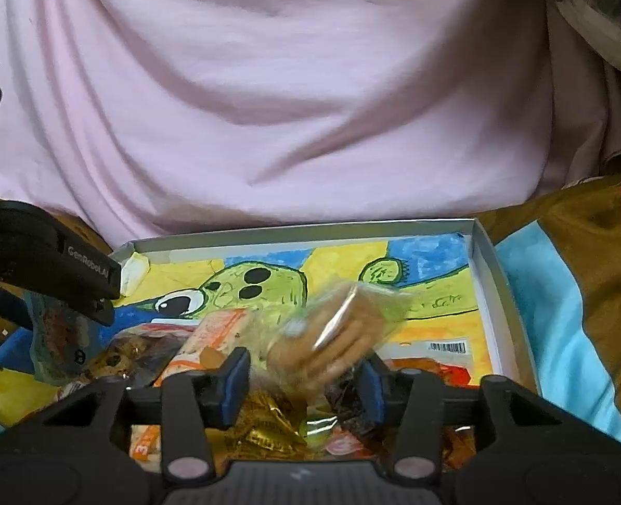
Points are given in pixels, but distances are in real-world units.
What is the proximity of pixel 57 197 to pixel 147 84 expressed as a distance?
17.9 cm

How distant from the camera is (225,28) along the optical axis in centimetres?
37.9

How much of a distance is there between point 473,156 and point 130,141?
36.4 cm

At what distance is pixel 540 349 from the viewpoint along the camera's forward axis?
6.65 inches

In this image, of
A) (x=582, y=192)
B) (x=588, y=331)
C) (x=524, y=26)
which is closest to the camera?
(x=588, y=331)

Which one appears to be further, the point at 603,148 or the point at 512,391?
the point at 603,148

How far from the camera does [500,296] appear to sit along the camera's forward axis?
21.9 cm

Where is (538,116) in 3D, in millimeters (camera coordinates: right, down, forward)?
(248, -148, 348)

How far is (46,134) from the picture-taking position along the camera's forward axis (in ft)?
1.25

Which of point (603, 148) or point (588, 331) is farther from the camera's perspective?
point (603, 148)

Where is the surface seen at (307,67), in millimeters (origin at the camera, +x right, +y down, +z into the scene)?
(-2, -189, 365)

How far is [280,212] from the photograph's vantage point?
0.36 meters

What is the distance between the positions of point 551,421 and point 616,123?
1.299 ft

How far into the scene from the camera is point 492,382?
8.6 centimetres

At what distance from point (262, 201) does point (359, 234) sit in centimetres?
9.9

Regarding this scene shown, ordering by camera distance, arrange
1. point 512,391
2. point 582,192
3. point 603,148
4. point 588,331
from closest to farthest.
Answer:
point 512,391
point 588,331
point 582,192
point 603,148

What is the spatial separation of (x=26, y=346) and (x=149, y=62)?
34.2cm

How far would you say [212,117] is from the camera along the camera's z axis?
391 millimetres

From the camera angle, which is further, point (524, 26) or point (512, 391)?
point (524, 26)

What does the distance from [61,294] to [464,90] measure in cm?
40.1

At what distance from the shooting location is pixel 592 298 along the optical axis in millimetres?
163

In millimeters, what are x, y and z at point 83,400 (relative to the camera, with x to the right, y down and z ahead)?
(-53, 34, 74)

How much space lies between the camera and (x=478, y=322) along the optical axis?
23.5 cm
